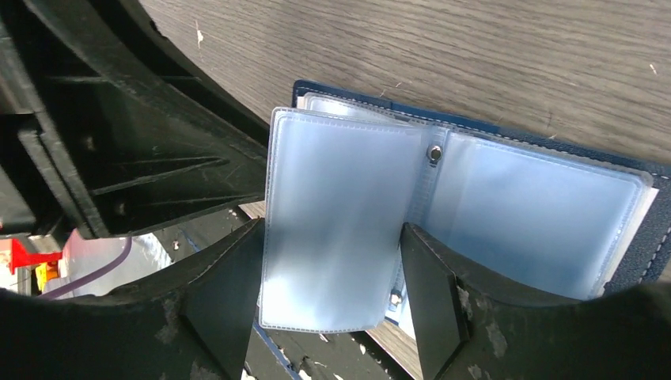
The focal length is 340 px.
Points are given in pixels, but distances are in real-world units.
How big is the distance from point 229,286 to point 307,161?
0.168ft

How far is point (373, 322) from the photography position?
0.149m

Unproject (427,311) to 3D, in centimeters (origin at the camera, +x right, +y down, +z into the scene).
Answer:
(2.8, 3.7, 10.6)

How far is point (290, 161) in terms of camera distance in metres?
0.127

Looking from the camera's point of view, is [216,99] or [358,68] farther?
[358,68]

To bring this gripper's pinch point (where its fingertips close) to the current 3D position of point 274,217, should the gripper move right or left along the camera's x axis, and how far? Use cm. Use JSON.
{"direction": "left", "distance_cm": 2.2}

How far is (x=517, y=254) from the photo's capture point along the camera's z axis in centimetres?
12.7

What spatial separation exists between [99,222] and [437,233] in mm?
131

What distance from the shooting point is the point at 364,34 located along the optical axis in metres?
0.173

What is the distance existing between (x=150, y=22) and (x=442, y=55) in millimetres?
121

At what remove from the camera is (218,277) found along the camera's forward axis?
0.092m

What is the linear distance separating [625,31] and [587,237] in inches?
2.63

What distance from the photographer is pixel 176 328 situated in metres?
0.069

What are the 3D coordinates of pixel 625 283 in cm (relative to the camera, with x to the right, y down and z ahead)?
(9.7, 3.1, 11.4)

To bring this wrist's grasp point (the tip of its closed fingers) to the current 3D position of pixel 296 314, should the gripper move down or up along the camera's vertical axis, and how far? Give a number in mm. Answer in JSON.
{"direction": "down", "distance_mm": 35}

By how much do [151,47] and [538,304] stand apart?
0.147 metres

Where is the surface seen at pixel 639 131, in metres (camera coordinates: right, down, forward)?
(0.096, -0.019, 0.107)

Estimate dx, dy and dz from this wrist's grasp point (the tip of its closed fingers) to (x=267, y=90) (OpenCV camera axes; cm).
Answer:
(-4.4, -8.4, 7.7)

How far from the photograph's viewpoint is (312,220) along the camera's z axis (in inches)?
5.25

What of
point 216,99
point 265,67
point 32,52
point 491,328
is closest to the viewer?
point 491,328

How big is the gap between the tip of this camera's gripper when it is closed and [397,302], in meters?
0.047

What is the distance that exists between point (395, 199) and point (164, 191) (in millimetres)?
95

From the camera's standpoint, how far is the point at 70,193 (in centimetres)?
11.8

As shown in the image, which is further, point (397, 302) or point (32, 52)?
point (397, 302)

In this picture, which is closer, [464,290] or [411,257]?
[464,290]

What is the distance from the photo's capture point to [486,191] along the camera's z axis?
13.0 centimetres

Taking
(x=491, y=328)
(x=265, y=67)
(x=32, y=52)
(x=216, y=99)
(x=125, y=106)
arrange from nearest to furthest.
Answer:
(x=491, y=328) < (x=32, y=52) < (x=125, y=106) < (x=216, y=99) < (x=265, y=67)
